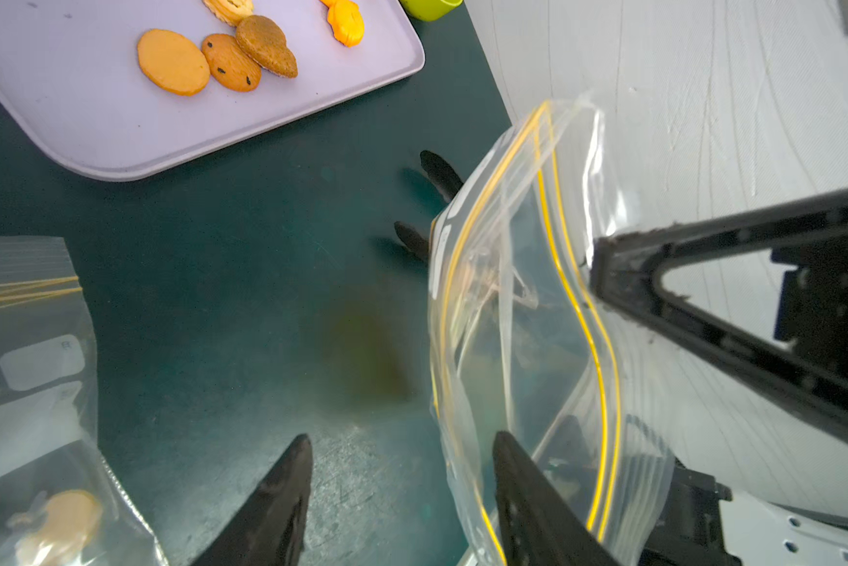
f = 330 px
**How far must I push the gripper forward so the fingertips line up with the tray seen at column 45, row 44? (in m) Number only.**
0.160

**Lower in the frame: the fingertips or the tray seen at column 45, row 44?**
the fingertips

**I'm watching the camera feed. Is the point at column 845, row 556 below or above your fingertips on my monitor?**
below

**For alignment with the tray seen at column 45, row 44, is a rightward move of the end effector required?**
no

